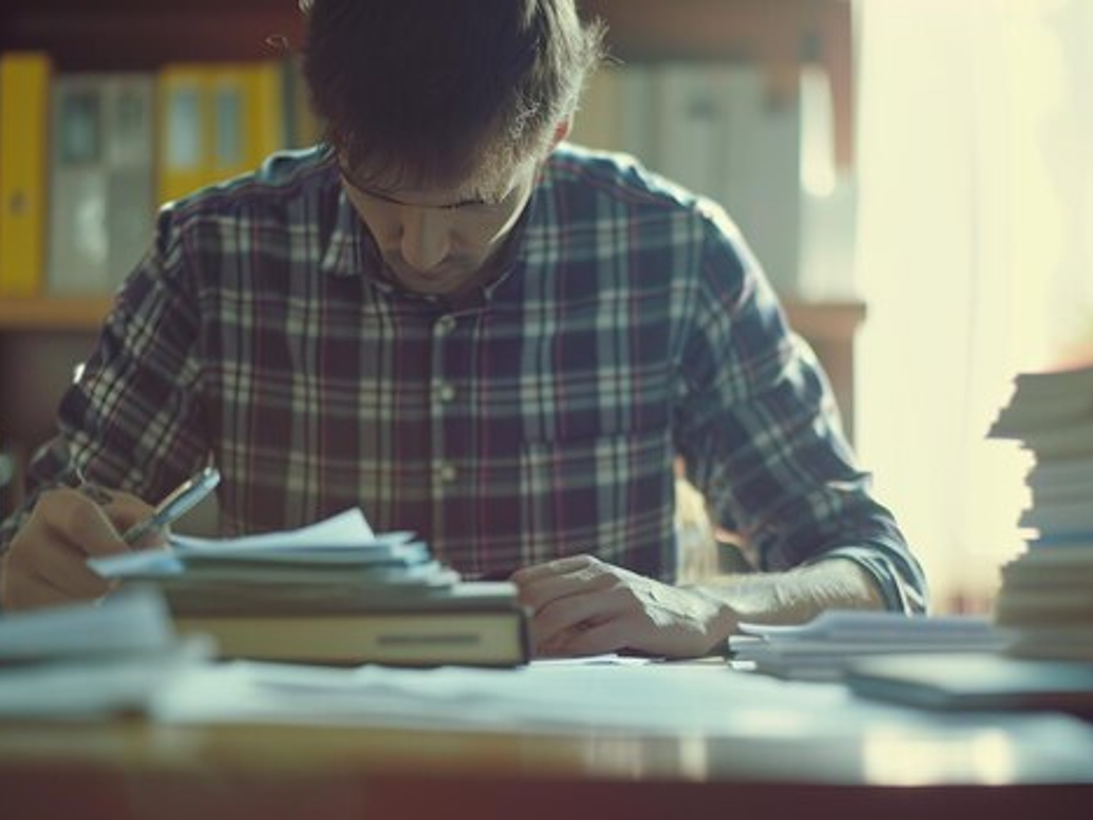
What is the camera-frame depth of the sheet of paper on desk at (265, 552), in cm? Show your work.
Edge pixels: (88, 562), (431, 558)
Real size parallel to the image plane: about 18.1 cm
Size in the image = sqrt((431 - 88)^2 + (562 - 558)^2) = 343 px
Focal length: about 1920 px
Depth = focal length * real size / size in the image = 1920 * 18.1 / 343 = 101.3 cm
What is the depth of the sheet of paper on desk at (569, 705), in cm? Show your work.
Edge pixels: (158, 711), (1078, 723)
Real size parallel to the image plane: about 38.5 cm
Size in the image = sqrt((1078 - 158)^2 + (723 - 711)^2) = 920 px
Depth = focal length * real size / size in the image = 1920 * 38.5 / 920 = 80.3 cm
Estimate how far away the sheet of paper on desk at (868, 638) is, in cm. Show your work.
Edge pixels: (731, 663), (993, 622)
Real size parallel to the image plane: about 15.4 cm
Size in the image = sqrt((993 - 731)^2 + (663 - 622)^2) = 265 px
Depth = focal length * real size / size in the image = 1920 * 15.4 / 265 = 111.6 cm
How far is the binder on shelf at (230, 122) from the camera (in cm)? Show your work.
Edge pixels: (227, 64), (227, 179)
Real size parallel to the image plane: about 14.6 cm
Size in the image = 179 - 64 = 115 px
Depth = focal length * real size / size in the image = 1920 * 14.6 / 115 = 243.8 cm
